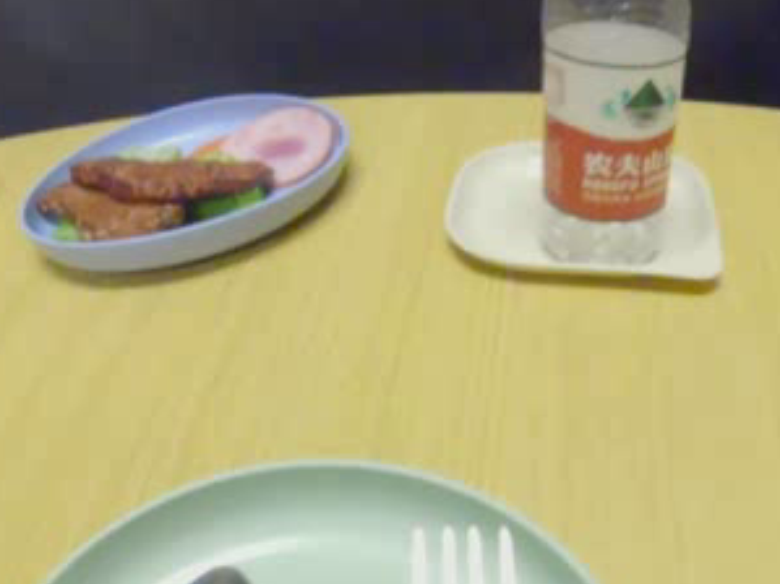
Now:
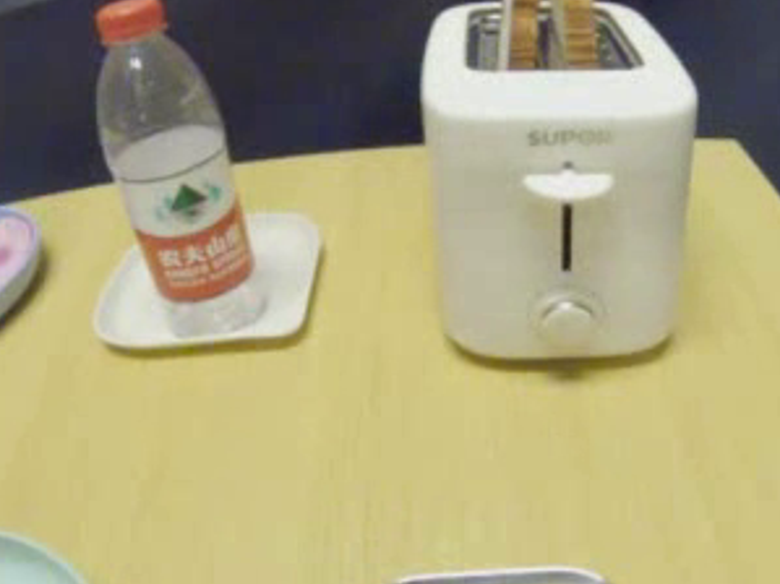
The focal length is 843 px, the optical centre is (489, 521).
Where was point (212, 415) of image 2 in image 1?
[639, 359]
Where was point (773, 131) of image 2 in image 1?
out of view
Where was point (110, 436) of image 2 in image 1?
[505, 368]
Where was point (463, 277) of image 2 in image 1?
out of view
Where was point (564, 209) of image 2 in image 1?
out of view
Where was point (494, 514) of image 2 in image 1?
out of view
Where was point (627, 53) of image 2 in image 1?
out of view
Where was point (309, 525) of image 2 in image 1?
out of view
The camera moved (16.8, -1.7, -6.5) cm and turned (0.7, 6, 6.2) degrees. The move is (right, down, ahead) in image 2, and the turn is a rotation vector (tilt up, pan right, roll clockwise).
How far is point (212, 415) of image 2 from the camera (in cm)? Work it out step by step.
Match in image 1: (639, 359)
Lens distortion: too large to triangulate
Estimated depth: about 43.2 cm
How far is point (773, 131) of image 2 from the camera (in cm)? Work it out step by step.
Match in image 1: out of view, so can't triangulate
Estimated depth: about 72.0 cm
